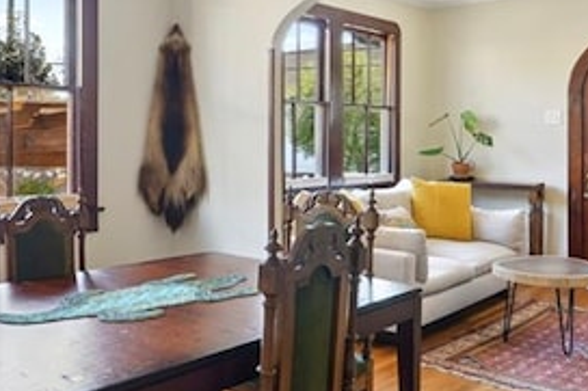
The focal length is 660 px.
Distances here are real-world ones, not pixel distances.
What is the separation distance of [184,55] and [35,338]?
9.27 feet

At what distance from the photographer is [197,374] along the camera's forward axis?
1750 mm

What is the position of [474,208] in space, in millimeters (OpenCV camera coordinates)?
(1501, 85, 6328)

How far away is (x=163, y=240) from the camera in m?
4.40

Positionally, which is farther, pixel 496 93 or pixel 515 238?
pixel 496 93

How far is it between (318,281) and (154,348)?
0.47m

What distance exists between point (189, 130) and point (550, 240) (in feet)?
12.8

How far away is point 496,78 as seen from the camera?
690cm

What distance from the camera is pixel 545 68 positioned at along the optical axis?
6648mm

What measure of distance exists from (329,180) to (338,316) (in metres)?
3.96

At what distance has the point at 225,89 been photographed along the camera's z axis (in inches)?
165

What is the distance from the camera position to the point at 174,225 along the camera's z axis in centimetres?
440

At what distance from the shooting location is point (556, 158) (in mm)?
6647

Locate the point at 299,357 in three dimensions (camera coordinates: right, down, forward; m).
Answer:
(0.00, 0.41, 1.77)

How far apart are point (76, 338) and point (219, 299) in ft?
2.01

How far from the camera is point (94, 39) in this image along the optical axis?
12.6 feet

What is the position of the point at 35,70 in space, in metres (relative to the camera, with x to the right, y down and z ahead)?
(-1.50, -0.72, 3.60)

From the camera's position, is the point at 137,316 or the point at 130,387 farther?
the point at 137,316

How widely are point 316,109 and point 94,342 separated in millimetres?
4150

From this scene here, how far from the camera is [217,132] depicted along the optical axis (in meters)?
4.25

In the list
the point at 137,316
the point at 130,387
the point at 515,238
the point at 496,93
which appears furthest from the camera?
the point at 496,93

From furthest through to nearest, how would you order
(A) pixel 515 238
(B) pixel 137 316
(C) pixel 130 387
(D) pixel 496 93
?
(D) pixel 496 93
(A) pixel 515 238
(B) pixel 137 316
(C) pixel 130 387
